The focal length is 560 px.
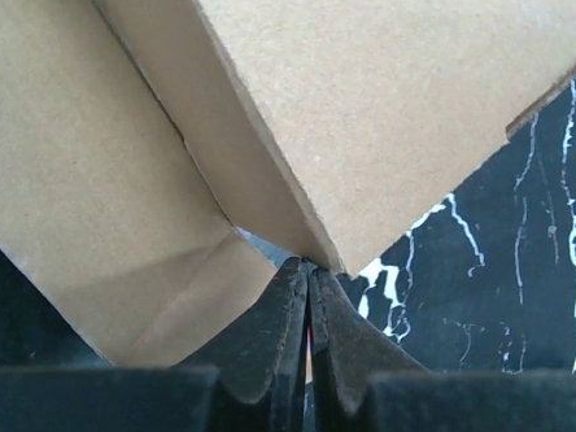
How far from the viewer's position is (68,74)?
14.1 cm

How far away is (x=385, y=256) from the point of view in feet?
0.72

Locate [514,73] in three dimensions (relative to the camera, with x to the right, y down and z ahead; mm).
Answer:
(60, -38, 144)

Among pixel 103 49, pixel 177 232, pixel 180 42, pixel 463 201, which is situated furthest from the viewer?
pixel 463 201

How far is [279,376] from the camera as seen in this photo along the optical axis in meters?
0.08

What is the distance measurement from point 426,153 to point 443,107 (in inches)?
0.48

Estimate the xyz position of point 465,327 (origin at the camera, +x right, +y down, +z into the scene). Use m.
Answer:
(0.081, 0.051, 0.254)

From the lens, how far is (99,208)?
0.15 m

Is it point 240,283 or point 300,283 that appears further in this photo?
point 240,283

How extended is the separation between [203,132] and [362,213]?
0.150 feet

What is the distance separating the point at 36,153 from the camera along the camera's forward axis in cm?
14.2

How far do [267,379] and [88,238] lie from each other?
9.4 cm

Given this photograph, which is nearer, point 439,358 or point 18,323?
point 18,323

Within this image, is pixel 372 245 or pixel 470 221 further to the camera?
pixel 470 221

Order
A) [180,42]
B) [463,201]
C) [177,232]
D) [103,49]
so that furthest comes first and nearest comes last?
[463,201]
[177,232]
[103,49]
[180,42]

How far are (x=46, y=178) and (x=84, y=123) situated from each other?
0.055ft

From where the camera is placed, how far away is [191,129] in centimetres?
14.8

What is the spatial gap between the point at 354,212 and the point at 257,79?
1.49 inches

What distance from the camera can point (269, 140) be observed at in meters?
0.12

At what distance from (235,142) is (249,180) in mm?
12

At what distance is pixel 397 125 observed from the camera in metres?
0.13

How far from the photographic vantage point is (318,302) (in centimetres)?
11.3

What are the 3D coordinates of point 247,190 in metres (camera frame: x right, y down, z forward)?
(-0.010, -0.007, 0.145)
